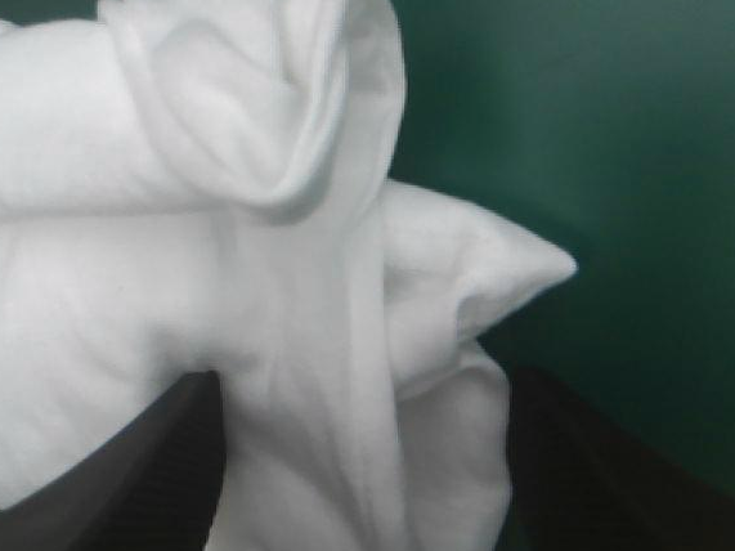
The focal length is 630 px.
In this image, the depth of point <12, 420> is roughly 13.1 centimeters.
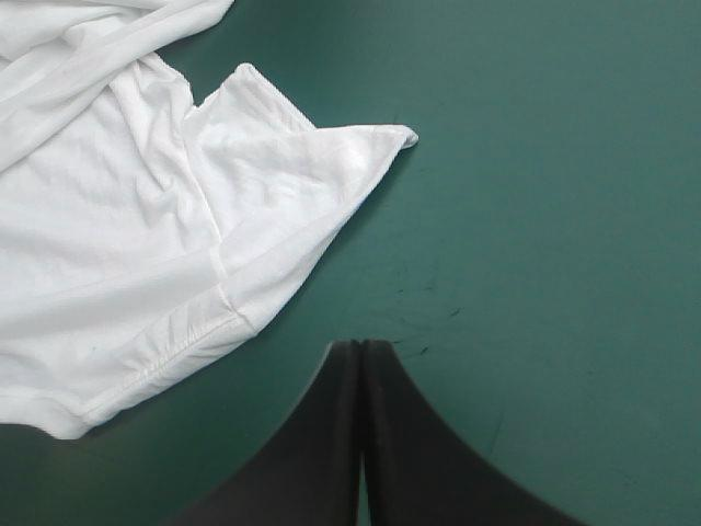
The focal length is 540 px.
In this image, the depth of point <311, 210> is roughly 39.3 centimeters.
